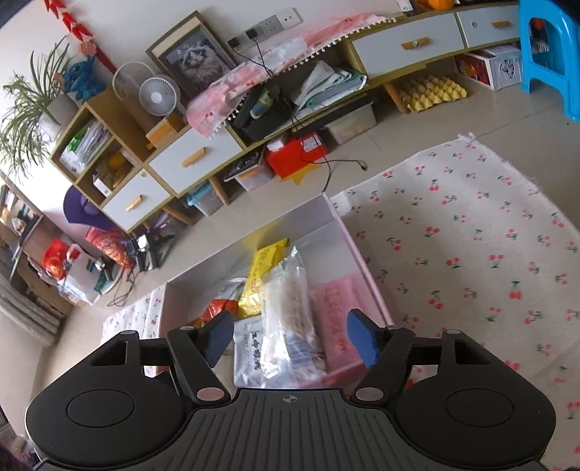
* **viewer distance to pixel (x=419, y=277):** 23 cm
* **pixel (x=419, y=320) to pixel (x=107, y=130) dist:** 119 cm
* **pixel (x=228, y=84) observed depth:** 83 cm
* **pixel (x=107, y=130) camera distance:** 83 cm
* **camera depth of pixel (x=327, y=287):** 25 cm
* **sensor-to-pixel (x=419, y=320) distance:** 21 cm
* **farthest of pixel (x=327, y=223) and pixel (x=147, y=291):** pixel (x=147, y=291)
